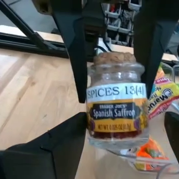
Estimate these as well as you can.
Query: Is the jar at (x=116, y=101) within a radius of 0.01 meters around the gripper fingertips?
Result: no
